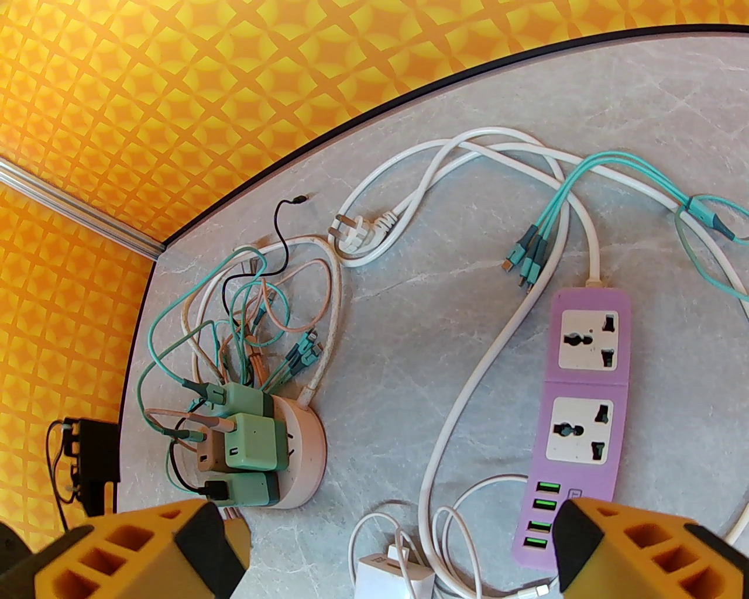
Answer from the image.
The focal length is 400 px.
- Should the power strip at (585,375) be moved right or left so that it lands in the horizontal middle of the photo?
- Left.
- Looking at this image, is the power strip at (585,375) placed to the right or the left of the charger at (395,580)?
- Right.
- quick one: gripper goes right, does it move away from the round socket at (303,462)?
- Yep.
- If the robot picked up the round socket at (303,462) and carried it to the power strip at (585,375), would that object end up farther from the camera or closer to it than where it started?
- Closer.
- Toward the charger at (395,580), does the round socket at (303,462) need to move up or down in the image?
- Down.
- Assuming the power strip at (585,375) stays put, should the charger at (395,580) be carried down or up in the picture to reach it?
- Up.
